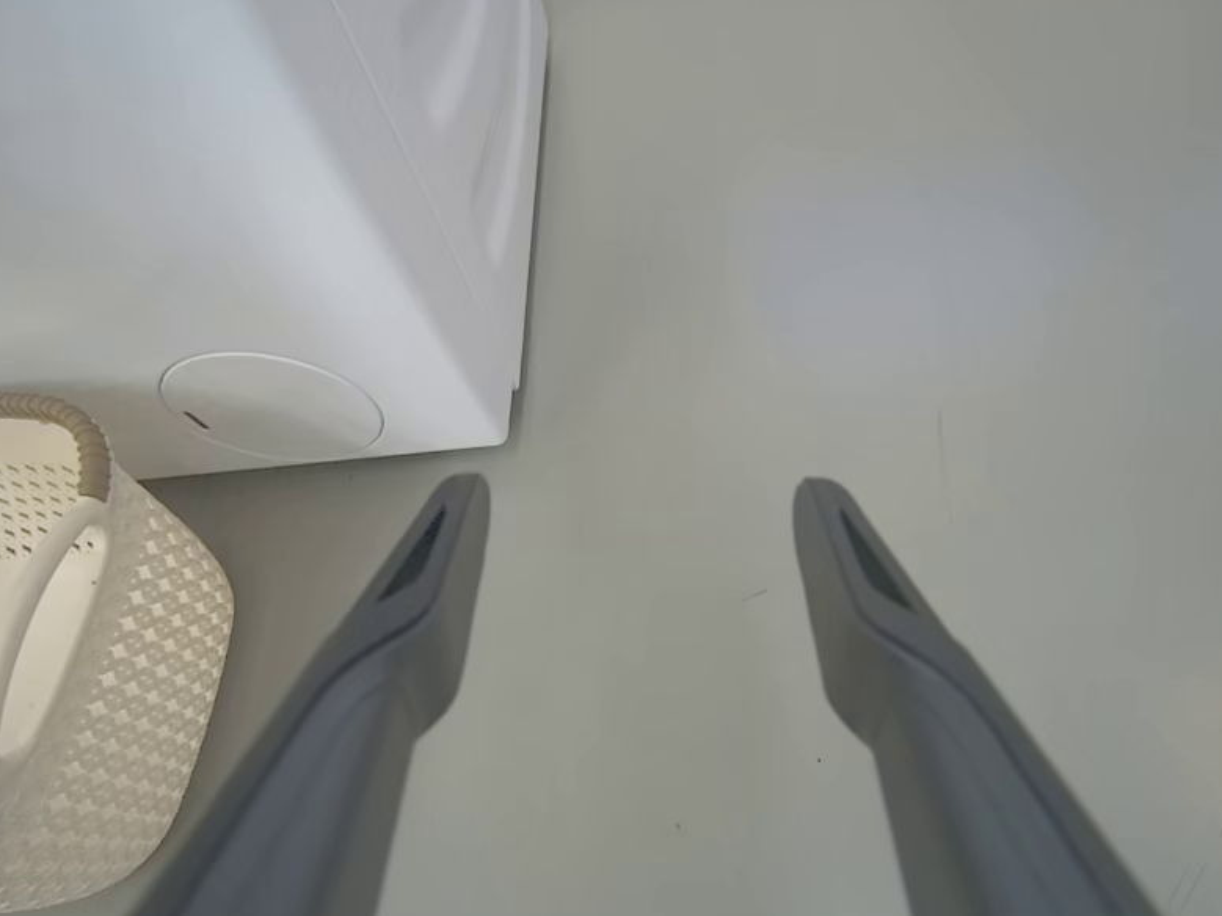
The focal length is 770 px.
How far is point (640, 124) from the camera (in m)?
0.58
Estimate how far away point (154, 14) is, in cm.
21.6
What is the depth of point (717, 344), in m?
0.46
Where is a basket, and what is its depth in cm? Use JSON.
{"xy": [130, 560], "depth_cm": 33.0}
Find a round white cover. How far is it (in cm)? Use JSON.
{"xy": [272, 405], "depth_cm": 39.1}
